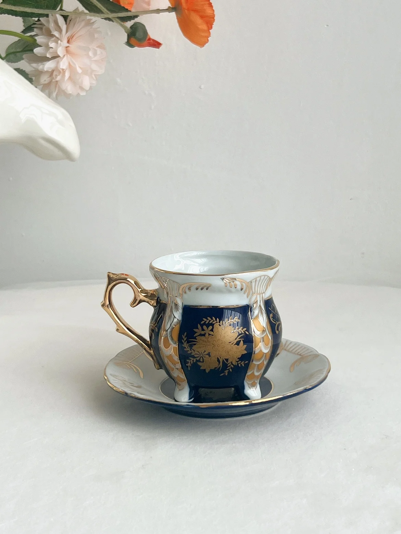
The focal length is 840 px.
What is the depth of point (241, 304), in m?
0.494
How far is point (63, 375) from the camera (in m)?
0.565
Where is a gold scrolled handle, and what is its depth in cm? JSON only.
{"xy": [134, 302], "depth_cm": 52.4}
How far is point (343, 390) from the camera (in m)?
0.530
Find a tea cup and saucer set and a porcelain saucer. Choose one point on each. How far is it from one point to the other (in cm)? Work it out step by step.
Tea cup and saucer set: pixel (210, 338), depth ≈ 48.7 cm
Porcelain saucer: pixel (218, 402), depth ≈ 48.5 cm
Difference across the image ≈ 3.7 cm
Depth difference = 48.7 − 48.5 = 0.2 cm
Distance = √(difference across the image² + depth difference²) = √(3.7² + 0.2²) = 3.7 cm
